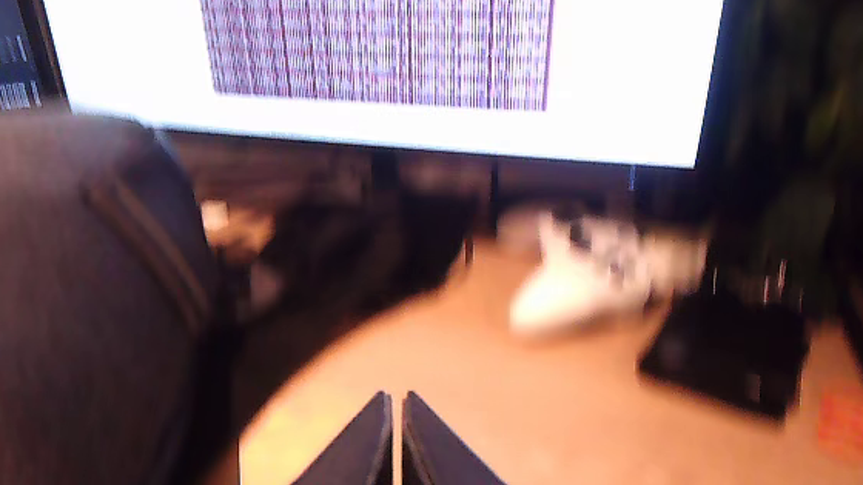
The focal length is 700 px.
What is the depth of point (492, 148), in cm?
52.4
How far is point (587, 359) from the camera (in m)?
0.494
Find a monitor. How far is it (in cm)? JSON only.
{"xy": [523, 25], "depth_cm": 47.2}
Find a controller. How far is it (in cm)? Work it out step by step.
Position in the image: (601, 270)
Edges: (533, 273), (705, 263)
Size in pixels = sqrt((705 - 533)**2 + (273 - 263)**2) = 172 px
True size ~ 13.3 cm
Distance from the camera = focal length * true size / size in pixels = 700 * 13.3 / 172 = 54.1 cm
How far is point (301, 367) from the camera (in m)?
0.505
